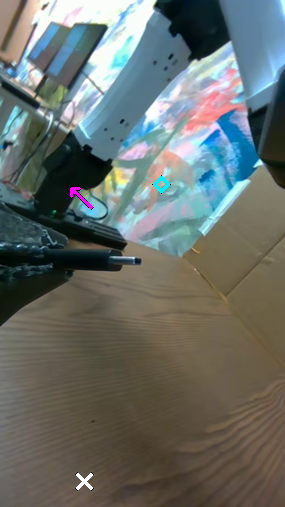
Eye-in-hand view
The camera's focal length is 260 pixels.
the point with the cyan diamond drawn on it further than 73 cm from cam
Yes
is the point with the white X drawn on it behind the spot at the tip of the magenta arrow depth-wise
No
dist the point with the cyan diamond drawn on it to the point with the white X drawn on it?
101.2 cm
